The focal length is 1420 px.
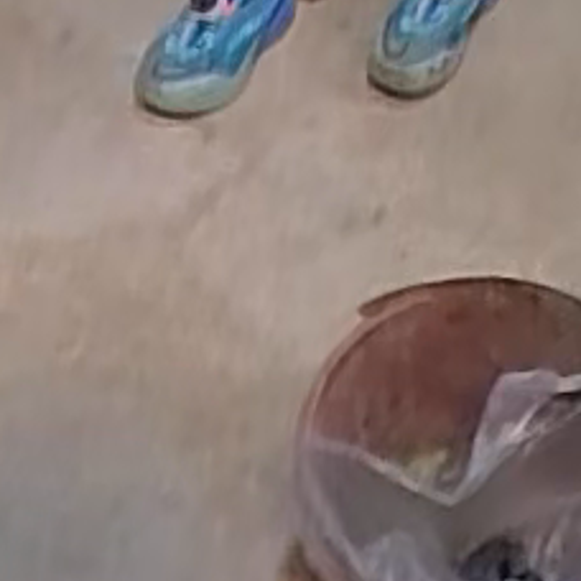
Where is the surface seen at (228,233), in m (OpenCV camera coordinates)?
(-0.054, -0.050, 1.230)

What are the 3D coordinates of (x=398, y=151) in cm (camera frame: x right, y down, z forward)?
(9.1, -11.7, 118.7)

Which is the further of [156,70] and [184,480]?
[156,70]

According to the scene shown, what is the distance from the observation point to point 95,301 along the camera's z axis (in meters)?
1.204

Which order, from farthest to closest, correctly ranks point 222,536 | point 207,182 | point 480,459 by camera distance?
point 207,182 > point 222,536 > point 480,459

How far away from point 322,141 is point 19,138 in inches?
11.77

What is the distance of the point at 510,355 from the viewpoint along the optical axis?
1017 millimetres

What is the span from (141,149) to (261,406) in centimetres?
28.0

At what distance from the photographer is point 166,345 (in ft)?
3.891

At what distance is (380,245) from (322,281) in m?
0.060

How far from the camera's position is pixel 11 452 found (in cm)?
116.9

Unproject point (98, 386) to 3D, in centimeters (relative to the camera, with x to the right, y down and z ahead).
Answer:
(-16.0, 8.0, 119.5)

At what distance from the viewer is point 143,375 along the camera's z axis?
1.188 m

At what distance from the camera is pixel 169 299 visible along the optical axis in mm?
1195

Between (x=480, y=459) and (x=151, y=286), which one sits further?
(x=151, y=286)

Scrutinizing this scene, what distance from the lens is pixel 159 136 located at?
4.169 feet

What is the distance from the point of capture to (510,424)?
928 mm

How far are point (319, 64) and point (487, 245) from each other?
0.744 feet

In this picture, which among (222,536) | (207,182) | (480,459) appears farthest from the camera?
(207,182)

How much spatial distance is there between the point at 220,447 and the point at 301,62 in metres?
0.370

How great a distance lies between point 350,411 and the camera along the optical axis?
40.57 inches

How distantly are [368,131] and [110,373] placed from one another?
0.980 ft
